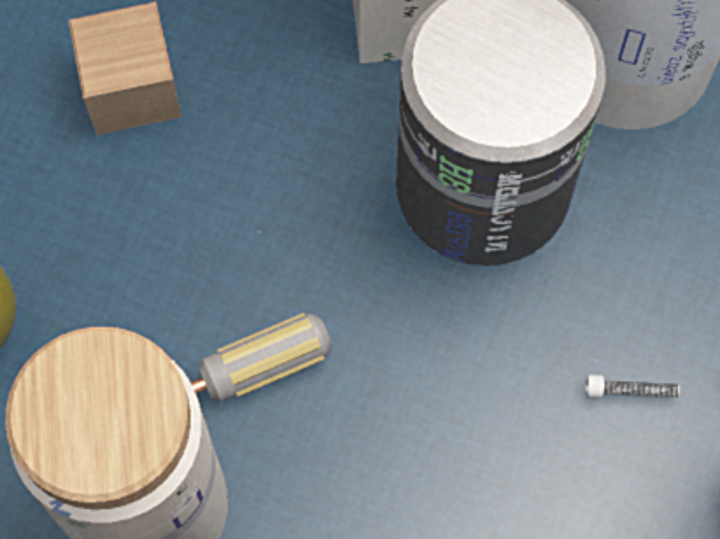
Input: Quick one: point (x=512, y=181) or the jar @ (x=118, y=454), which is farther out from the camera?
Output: point (x=512, y=181)
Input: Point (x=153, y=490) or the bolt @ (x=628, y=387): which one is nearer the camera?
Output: point (x=153, y=490)
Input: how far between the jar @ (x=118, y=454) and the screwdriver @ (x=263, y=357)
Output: 6 inches
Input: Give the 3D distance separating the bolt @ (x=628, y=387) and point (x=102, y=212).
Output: 9 inches
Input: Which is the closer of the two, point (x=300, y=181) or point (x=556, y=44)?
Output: point (x=556, y=44)
